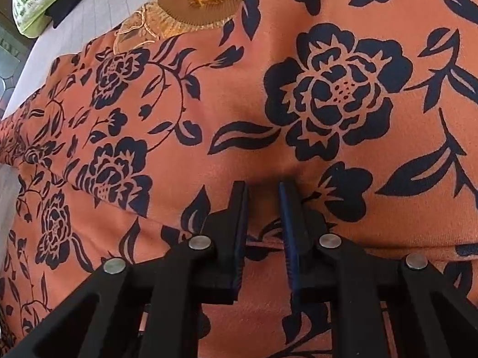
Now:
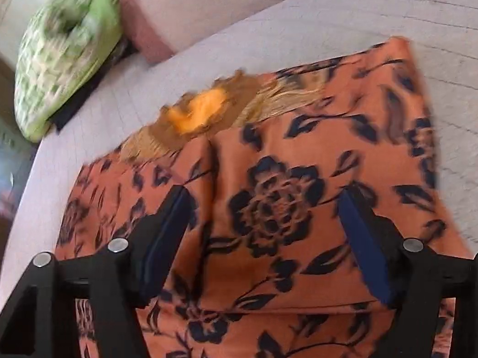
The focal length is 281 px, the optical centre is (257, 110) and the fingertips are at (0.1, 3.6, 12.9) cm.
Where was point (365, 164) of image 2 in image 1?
[467, 46]
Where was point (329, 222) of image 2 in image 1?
[419, 116]
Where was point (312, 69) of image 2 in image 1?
out of view
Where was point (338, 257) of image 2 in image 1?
[434, 170]
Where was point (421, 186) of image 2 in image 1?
out of view
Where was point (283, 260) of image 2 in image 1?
[346, 167]
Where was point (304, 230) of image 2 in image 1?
[380, 125]
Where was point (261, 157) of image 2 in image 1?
[316, 23]
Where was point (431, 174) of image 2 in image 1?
out of view
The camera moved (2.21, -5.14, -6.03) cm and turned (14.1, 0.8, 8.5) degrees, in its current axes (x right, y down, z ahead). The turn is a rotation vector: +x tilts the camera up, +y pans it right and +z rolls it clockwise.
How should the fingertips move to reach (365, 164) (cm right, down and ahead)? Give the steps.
In image 1: (467, 46)
Lens distortion: too large to triangulate
Depth ≈ 15.9 cm
Right of the camera ≈ 6.6 cm
Down from the camera ≈ 3.2 cm
From the fingertips = (right, down, depth) - fingertips = (6.6, 3.2, 15.9) - (0.1, 3.6, 12.9) = (6.5, -0.4, 3.0) cm
Between the fingers? no
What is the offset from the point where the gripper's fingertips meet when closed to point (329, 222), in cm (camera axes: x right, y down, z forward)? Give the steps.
In image 1: (419, 116)
Lens distortion: too large to triangulate
Depth ≈ 15.5 cm
Right of the camera ≈ 4.4 cm
Down from the camera ≈ 6.7 cm
From the fingertips = (right, down, depth) - fingertips = (4.4, 6.7, 15.5) - (0.1, 3.6, 12.9) = (4.3, 3.1, 2.6) cm
Between the fingers? no
